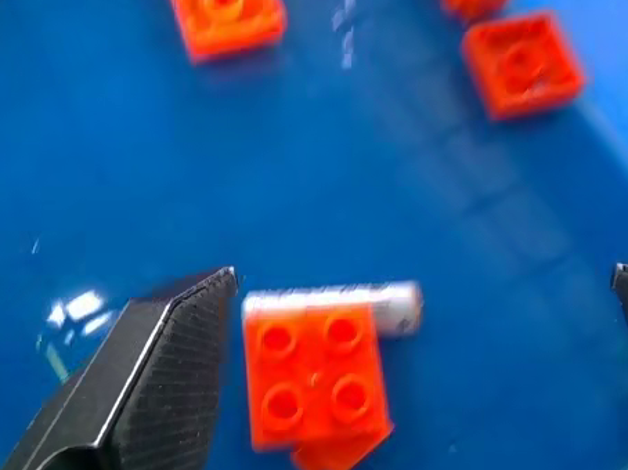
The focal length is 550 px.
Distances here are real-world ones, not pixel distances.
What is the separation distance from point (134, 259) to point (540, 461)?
12.3 cm

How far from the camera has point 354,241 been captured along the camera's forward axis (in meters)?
0.16

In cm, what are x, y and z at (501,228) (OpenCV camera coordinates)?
(5.7, -0.2, 16.3)

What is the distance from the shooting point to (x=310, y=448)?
0.13 metres

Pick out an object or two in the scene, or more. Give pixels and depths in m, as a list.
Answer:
- small orange brick (317, 384): 0.126 m

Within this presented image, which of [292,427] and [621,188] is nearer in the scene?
[292,427]

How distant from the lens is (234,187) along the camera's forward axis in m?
0.17

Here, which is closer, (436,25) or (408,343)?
(408,343)

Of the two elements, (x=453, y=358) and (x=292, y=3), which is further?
(x=292, y=3)

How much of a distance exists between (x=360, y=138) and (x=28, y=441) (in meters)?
0.13

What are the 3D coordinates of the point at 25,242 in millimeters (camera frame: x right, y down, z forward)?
(-80, 2, 156)

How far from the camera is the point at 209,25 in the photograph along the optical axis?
0.564ft

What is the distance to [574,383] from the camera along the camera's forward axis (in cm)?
14.5

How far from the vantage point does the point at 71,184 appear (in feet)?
0.54

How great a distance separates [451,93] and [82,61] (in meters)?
0.12

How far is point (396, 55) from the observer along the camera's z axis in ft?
0.61

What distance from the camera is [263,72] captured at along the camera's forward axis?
0.594 feet

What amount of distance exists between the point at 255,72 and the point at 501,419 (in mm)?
129
